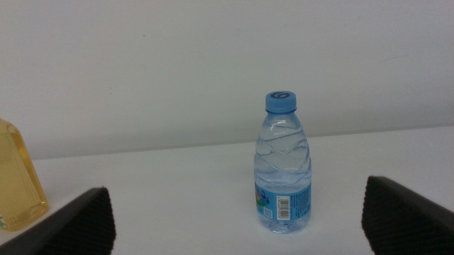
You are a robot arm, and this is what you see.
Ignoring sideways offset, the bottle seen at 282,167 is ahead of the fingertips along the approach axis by 7.8 inches.
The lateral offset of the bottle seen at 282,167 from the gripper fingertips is 2.0 inches to the right.
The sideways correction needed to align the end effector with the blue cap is 1.8 inches to the right.
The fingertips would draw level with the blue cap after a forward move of 8.0 inches.
